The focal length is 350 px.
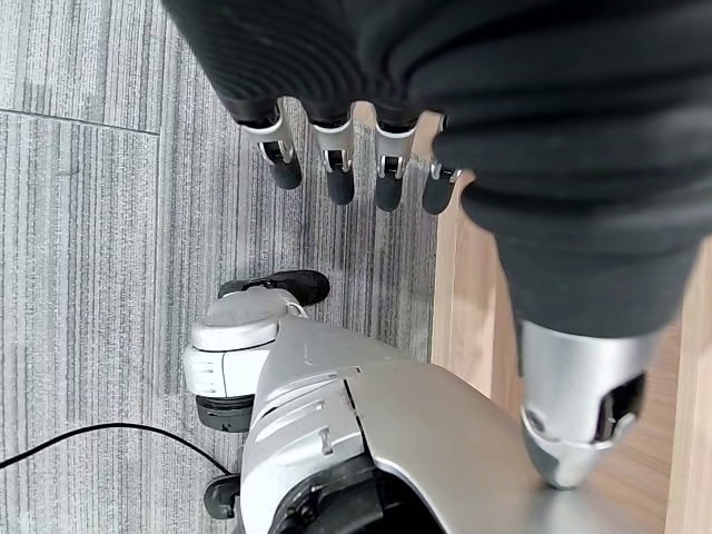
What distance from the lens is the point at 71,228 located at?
0.507 m

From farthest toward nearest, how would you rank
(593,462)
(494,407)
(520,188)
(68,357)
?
(68,357)
(494,407)
(593,462)
(520,188)

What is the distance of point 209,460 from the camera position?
0.576 metres

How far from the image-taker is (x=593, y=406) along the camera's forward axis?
0.073 metres

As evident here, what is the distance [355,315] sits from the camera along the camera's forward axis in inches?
25.80

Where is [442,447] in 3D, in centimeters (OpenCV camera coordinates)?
(2.6, 5.4, 11.6)

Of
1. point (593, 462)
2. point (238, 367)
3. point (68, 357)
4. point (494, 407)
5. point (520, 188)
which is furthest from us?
point (68, 357)

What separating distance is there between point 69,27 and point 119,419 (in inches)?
22.88

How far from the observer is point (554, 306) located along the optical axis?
6.8cm

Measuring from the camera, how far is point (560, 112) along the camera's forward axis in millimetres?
52

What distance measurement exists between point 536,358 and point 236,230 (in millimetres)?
571

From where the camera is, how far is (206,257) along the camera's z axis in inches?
22.26

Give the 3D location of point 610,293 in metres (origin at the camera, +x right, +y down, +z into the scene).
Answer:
(0.043, 0.001, 0.061)

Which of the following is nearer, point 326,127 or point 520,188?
point 520,188

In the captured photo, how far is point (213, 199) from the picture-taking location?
56.4cm

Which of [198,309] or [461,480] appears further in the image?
[198,309]

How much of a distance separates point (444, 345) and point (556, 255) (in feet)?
2.134

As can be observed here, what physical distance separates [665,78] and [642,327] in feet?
0.137

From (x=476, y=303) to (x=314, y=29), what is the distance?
0.671 metres

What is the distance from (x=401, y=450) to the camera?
0.385 feet

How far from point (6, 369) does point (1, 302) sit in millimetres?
96

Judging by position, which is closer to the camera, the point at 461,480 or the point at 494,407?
the point at 461,480

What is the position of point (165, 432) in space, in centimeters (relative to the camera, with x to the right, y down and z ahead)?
(-31.5, 23.1, 55.4)
